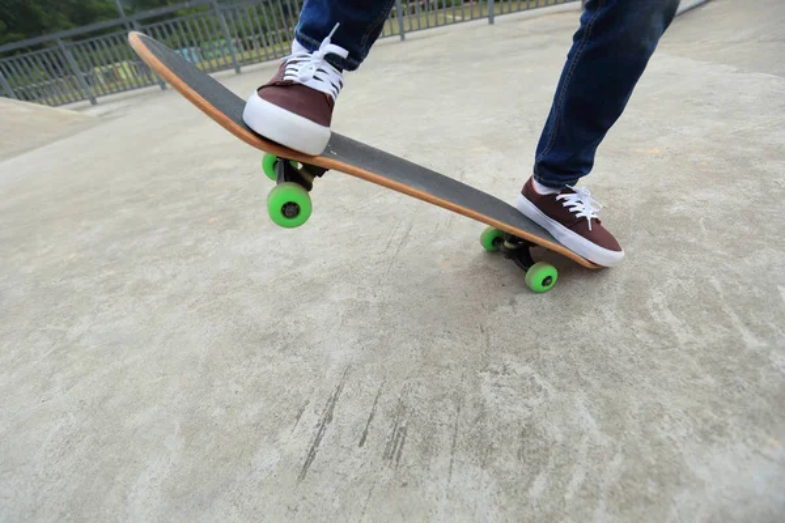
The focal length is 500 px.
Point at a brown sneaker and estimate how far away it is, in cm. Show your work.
Location: (298, 100)
Edges: (275, 141), (336, 25)
Apparent size = √((336 − 275)² + (141 − 25)²) = 131 px
Physical size ≈ 17.1 cm
Depth = focal length × physical size ÷ apparent size = 500 × 17.1 ÷ 131 = 65.3 cm
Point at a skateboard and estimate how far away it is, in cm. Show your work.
Location: (356, 165)
Edges: (128, 39), (599, 267)
Apparent size = √((599 − 128)² + (267 − 39)²) = 523 px
Physical size ≈ 74.9 cm
Depth = focal length × physical size ÷ apparent size = 500 × 74.9 ÷ 523 = 71.6 cm
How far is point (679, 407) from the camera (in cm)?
56.1
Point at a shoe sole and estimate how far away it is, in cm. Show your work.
Location: (569, 236)
Edges: (516, 203), (615, 264)
Apparent size = √((615 − 516)² + (264 − 203)²) = 116 px
Physical size ≈ 18.1 cm
Depth = focal length × physical size ÷ apparent size = 500 × 18.1 ÷ 116 = 78.0 cm
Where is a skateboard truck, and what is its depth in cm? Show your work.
Location: (521, 258)
Edges: (486, 229), (555, 284)
Apparent size = √((555 − 486)² + (284 − 229)²) = 88 px
Physical size ≈ 14.1 cm
Depth = focal length × physical size ÷ apparent size = 500 × 14.1 ÷ 88 = 80.1 cm
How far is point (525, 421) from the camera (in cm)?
57.6
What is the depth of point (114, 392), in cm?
70.0
